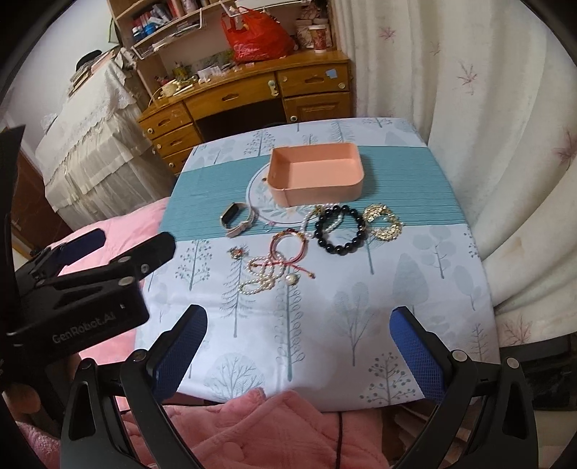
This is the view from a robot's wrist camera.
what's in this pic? A wrist-camera view of a black gripper over a tree-patterned table with an open pinkish box and several pieces of jewelry, in a room with a wooden desk and pale curtains.
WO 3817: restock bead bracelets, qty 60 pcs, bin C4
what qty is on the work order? 60 pcs
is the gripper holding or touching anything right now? No, the jaws are open and empty.
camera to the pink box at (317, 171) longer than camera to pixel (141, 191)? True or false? False
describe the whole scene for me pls A table with a white and teal tree-print surface holds an open pinkish box, a watch-like band and assorted bracelets and beads. Behind it is a wooden desk with a red bag on top, with light curtains to the right and pink fabric in the foreground. Black gripper parts frame the view on the left and along the bottom.
